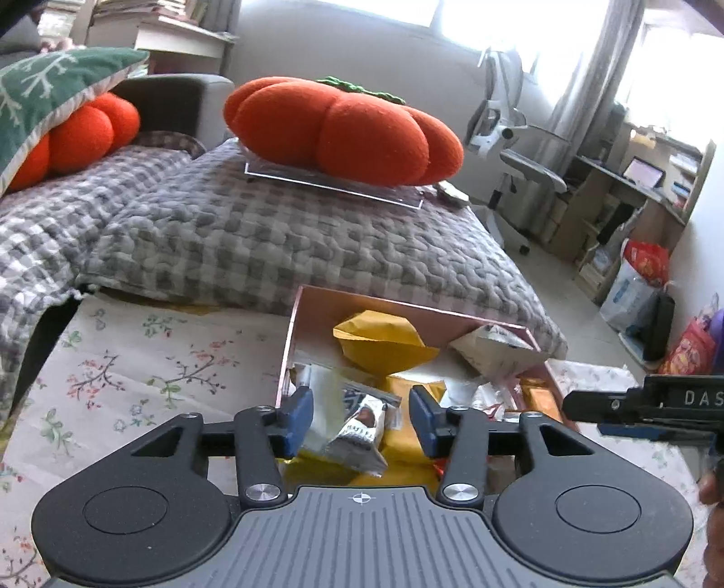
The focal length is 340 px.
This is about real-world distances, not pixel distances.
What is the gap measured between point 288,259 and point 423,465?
8.51 inches

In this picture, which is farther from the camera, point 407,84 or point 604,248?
point 407,84

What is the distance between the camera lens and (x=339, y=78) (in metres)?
1.613

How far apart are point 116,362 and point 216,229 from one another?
155mm

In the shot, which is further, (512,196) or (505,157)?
(512,196)

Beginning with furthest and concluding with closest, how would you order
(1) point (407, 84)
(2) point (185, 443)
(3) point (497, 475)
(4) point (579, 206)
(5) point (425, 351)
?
(4) point (579, 206)
(1) point (407, 84)
(5) point (425, 351)
(3) point (497, 475)
(2) point (185, 443)

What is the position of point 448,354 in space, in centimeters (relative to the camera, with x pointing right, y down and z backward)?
(8.9, 4.4, -34.5)

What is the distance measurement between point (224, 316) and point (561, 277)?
195.4 cm

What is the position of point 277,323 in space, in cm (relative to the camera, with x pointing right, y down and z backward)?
(-8.2, 1.0, -31.5)

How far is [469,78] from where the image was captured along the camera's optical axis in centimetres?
162.6

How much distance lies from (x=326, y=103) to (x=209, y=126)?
1.151 feet

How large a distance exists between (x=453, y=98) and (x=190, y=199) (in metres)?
1.985

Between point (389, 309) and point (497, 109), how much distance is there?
4.918ft

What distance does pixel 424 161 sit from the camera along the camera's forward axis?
383 mm

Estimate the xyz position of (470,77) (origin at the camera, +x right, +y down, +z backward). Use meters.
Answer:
(0.658, -1.442, -1.624)

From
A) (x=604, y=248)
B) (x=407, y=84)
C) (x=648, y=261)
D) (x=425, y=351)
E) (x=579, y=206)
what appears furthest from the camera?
(x=579, y=206)

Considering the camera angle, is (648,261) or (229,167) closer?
(229,167)

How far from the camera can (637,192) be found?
1.319 meters

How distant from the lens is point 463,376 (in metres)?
0.325

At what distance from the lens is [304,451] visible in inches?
6.92

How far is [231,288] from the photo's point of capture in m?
0.303

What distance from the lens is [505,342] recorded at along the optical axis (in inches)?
11.32

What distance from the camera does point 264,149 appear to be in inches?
14.64
